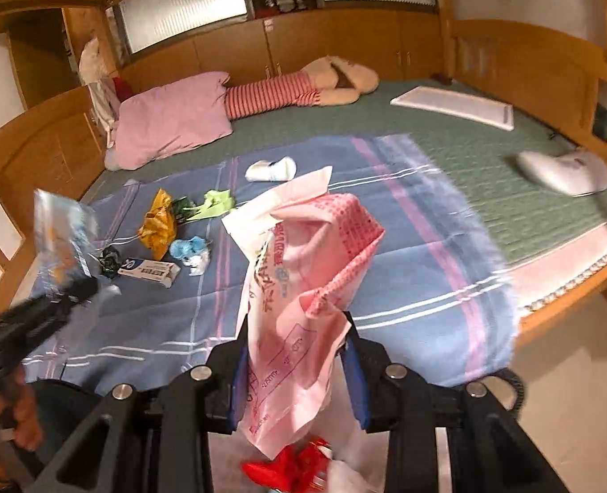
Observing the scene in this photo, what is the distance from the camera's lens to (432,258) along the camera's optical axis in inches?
14.50

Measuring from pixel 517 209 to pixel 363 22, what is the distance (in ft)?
4.501

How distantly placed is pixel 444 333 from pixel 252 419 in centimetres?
28.1

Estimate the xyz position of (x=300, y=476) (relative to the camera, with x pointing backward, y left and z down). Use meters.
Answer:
(-0.280, 0.003, 0.318)

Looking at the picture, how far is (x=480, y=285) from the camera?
321 mm

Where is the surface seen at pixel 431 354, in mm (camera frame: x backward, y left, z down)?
(-286, -155, 129)

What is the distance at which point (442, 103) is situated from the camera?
91.4cm

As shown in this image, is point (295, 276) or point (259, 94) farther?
point (259, 94)

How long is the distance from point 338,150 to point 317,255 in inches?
24.51

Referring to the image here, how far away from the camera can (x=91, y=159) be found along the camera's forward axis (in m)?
0.890

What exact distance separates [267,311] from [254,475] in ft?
1.031

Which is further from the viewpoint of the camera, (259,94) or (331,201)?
(259,94)

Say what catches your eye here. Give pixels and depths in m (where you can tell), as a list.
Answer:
- pink wrapper [304,274]: 0.098 m
- blue sheet [415,274]: 0.355 m
- orange wrapper [157,226]: 0.446 m
- white bag [348,488]

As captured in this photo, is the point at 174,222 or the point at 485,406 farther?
the point at 174,222

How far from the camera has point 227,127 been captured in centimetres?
94.7

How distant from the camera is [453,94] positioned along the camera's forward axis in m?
1.026

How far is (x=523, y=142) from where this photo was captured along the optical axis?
629 millimetres

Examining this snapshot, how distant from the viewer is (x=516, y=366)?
0.987 feet
